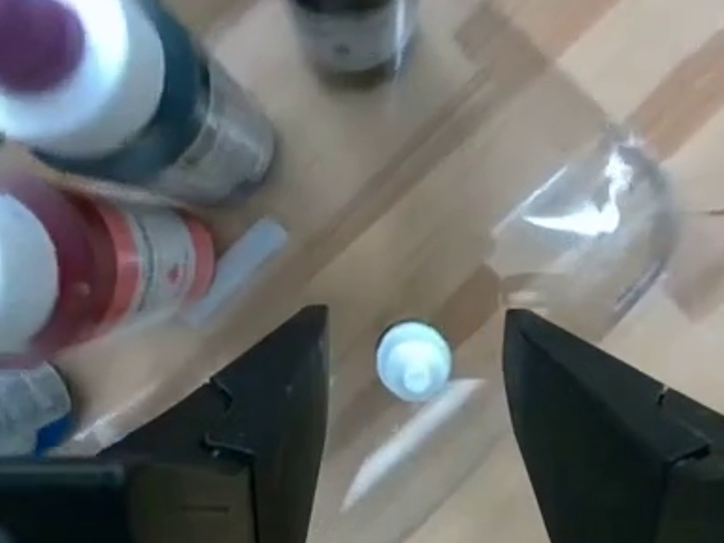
the white cap @ column 411, row 351 depth: 14 cm
width of the white cap @ column 411, row 351 in scene: 2 cm
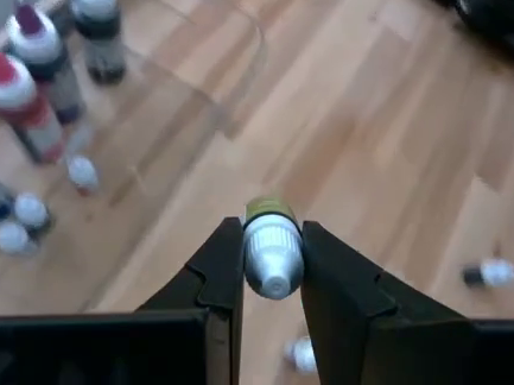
the white cap @ column 31, row 212 depth: 25 cm
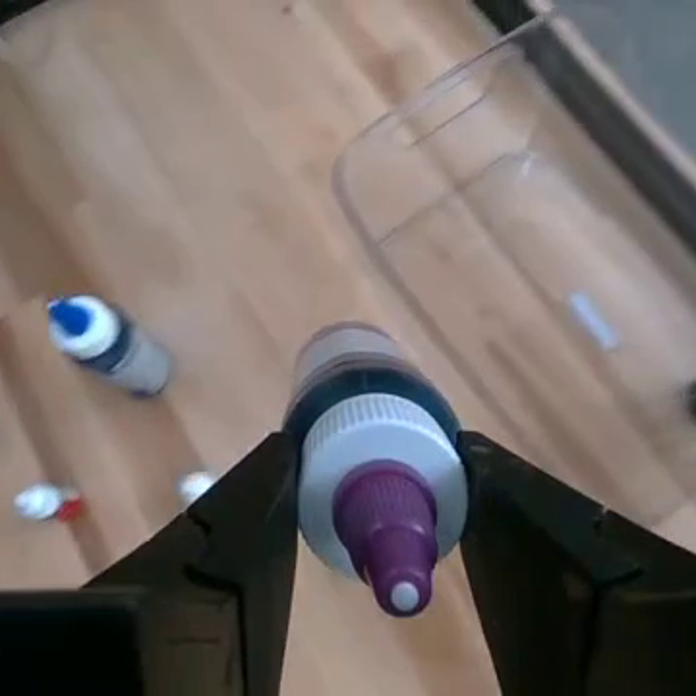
the blue-tipped bottle depth: 30 cm
